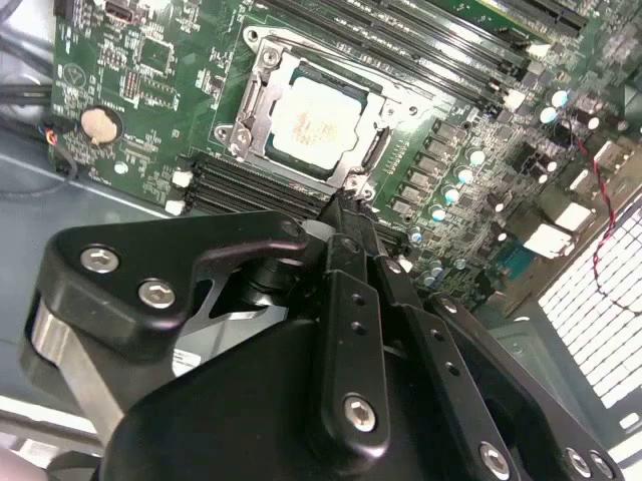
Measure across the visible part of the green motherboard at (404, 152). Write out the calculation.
Real span: about 32.0 cm
Edges: (70, 152), (631, 152)
Span in the image = 631 - 70 = 561 px
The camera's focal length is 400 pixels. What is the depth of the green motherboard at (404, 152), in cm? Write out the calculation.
Depth = focal length * real span / span in the image = 400 * 32.0 / 561 = 22.8 cm
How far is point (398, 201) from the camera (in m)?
0.24
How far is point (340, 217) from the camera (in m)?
0.14
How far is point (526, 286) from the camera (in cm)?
25.2
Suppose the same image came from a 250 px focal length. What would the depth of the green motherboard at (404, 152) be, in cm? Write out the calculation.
Depth = focal length * real span / span in the image = 250 * 32.0 / 561 = 14.3 cm
